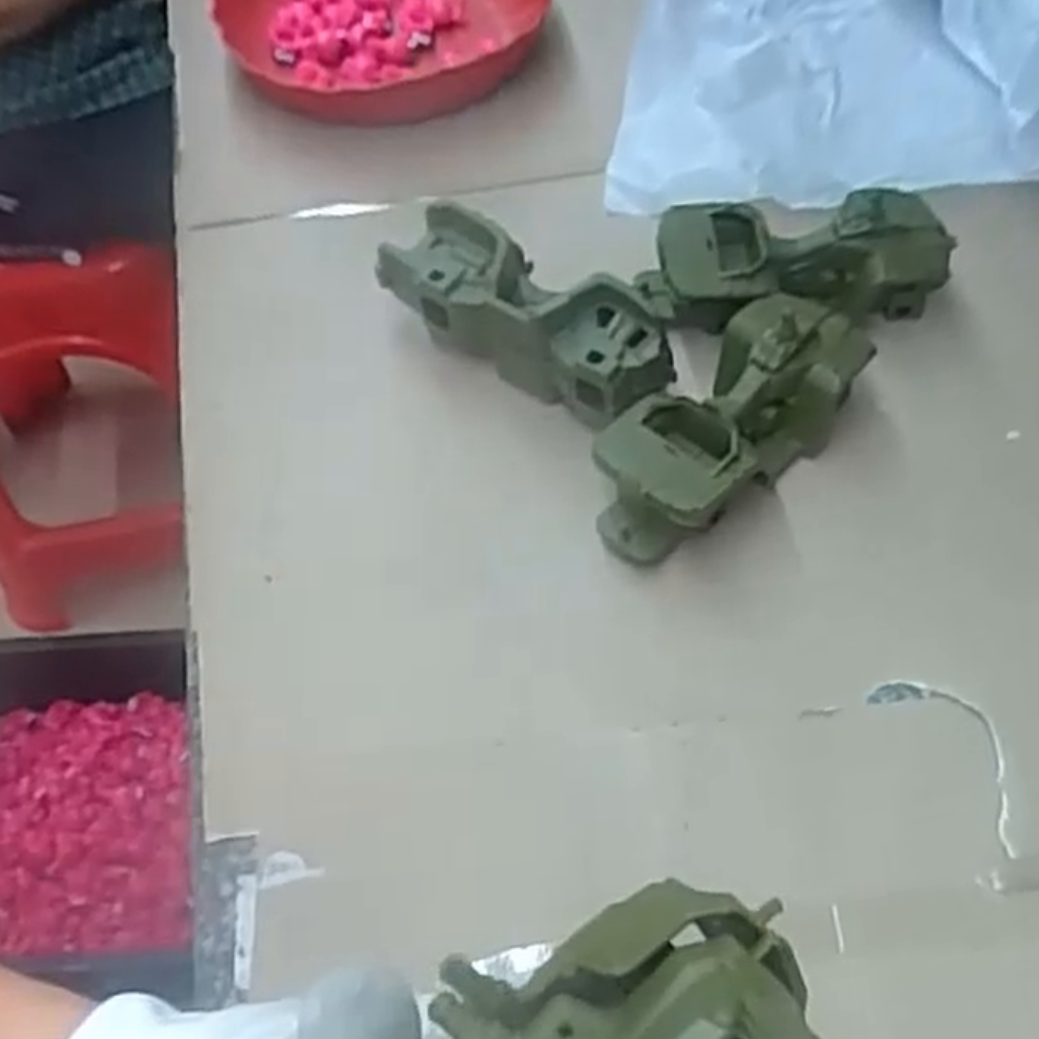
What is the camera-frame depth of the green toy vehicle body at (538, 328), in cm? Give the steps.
Edges: (385, 244), (666, 389)
Real size parallel to the image plane ≈ 18.6 cm
Apparent size = √((666 − 385)² + (389 − 244)²) = 316 px
Focal length ≈ 1170 px
Distance from the camera = focal length × real size / apparent size = 1170 × 18.6 / 316 = 68.9 cm
